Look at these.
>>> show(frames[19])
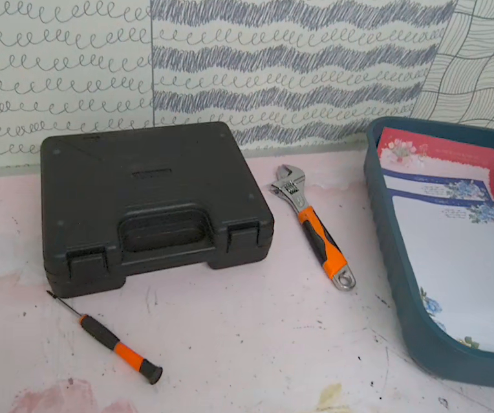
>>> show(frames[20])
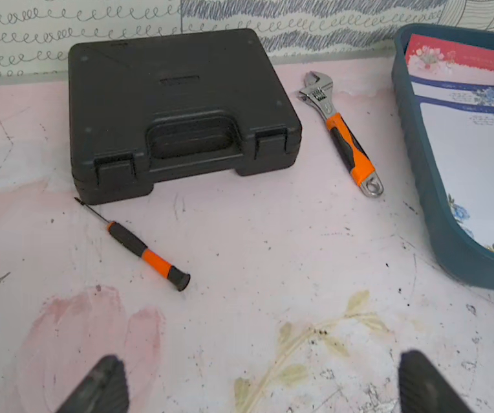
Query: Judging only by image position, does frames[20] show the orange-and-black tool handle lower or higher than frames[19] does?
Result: higher
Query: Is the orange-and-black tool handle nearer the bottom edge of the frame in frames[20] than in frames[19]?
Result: no
